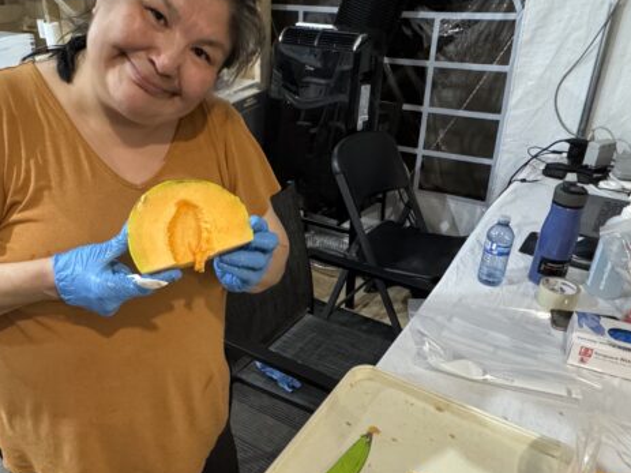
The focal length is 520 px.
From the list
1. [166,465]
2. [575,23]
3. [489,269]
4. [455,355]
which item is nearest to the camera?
[166,465]

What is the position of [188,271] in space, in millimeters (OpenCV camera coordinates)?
(-235, 65, 922)

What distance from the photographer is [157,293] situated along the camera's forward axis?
35.0 inches

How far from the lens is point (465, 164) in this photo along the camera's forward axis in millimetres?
3010

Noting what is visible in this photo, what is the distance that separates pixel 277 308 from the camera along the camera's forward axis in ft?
5.96

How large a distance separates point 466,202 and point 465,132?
384 mm

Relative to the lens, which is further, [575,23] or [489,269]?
[575,23]

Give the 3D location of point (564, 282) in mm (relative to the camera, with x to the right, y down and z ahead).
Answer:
(624, 123, 1435)

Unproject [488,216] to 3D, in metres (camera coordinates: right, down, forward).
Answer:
(0.63, -0.07, 2.09)

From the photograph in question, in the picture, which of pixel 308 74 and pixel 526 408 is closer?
pixel 526 408

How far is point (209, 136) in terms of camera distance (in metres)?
0.95

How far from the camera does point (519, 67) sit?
2.68m

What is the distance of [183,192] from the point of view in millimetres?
810

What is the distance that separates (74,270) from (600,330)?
1103 millimetres

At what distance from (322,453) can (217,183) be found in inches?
20.0

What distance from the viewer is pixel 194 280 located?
0.93 m

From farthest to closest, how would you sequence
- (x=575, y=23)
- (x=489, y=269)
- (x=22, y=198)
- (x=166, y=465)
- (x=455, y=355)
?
(x=575, y=23)
(x=489, y=269)
(x=455, y=355)
(x=166, y=465)
(x=22, y=198)

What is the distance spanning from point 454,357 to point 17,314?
34.9 inches

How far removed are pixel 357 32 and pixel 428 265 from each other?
1.11 meters

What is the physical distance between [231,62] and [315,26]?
187cm

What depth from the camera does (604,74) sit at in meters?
2.55

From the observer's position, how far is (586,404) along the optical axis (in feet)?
3.45
